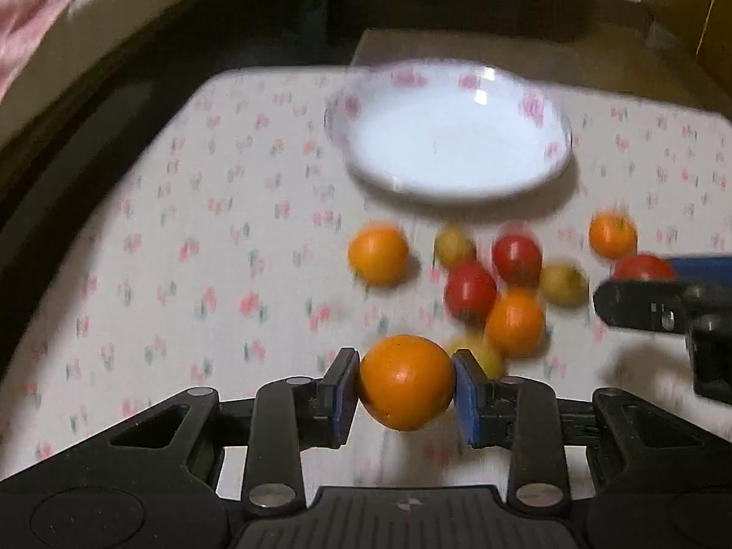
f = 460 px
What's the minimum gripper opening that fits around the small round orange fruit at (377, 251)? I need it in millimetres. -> Around 34 millimetres across.
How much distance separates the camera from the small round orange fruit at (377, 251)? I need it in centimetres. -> Its depth is about 24 centimetres.
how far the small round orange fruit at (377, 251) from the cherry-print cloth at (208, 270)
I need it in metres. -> It's about 0.11 metres.
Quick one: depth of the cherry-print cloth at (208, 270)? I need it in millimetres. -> 260 millimetres.
